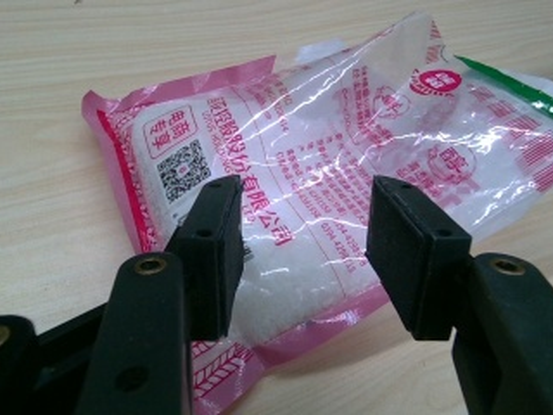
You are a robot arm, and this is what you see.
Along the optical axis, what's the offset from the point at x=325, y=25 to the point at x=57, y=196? -11.2 cm
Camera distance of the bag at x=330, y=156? 16.4 cm
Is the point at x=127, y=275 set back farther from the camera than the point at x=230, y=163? no
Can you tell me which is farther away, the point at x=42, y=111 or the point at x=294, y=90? the point at x=42, y=111
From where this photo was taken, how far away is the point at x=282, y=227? 14.1 cm
